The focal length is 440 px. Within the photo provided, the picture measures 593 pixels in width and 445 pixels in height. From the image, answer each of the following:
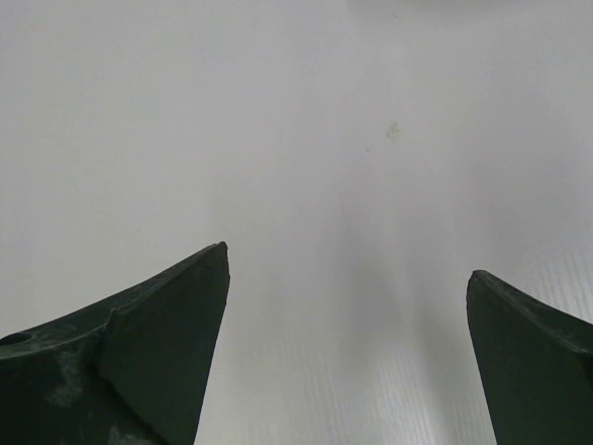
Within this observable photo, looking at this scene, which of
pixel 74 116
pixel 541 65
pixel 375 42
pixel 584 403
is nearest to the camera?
pixel 584 403

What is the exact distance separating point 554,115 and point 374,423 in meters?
0.22

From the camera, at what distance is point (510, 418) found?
0.10m

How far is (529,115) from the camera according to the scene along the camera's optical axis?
0.26 meters

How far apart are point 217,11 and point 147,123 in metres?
0.11

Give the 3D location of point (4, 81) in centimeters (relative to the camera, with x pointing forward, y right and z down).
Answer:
(45.5, -27.8, -13.5)

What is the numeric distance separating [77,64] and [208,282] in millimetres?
371

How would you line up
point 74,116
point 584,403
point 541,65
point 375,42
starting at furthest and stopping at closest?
point 74,116
point 375,42
point 541,65
point 584,403

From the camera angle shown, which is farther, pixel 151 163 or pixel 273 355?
pixel 151 163

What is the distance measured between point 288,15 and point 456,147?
17.6cm

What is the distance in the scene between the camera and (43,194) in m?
0.40

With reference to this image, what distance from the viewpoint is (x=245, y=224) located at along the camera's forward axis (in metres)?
0.32

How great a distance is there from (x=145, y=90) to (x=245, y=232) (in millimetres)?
163

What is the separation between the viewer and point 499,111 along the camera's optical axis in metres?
0.27

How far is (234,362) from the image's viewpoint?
0.30m

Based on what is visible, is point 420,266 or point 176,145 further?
point 176,145

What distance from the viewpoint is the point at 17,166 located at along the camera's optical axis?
420mm

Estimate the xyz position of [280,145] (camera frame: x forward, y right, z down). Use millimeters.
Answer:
(325, -11, -57)

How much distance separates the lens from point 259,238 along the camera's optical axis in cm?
31.4

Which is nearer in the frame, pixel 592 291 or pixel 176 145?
pixel 592 291

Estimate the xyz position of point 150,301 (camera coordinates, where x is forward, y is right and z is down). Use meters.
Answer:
(0.106, -0.034, 0.019)

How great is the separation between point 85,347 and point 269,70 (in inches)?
11.73

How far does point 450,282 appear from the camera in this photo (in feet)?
0.84
